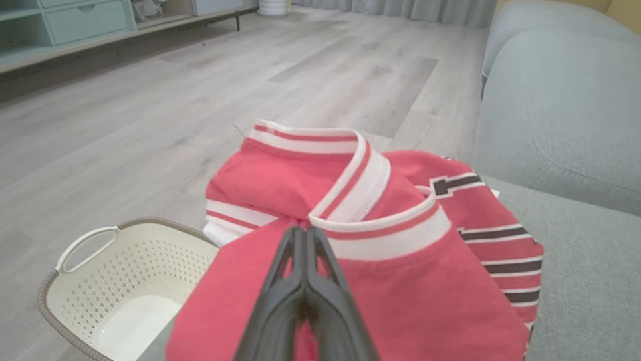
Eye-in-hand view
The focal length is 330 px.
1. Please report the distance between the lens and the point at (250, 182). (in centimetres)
About 21.6 cm.
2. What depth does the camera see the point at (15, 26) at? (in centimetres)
Estimated at 142.8 cm.
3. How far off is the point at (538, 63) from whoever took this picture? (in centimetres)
Its depth is about 87.2 cm.
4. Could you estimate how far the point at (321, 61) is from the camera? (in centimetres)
It's roughly 202.5 cm from the lens.
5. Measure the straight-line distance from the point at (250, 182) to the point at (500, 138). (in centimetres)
roughly 59.8 cm
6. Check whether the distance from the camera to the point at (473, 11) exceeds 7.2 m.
no
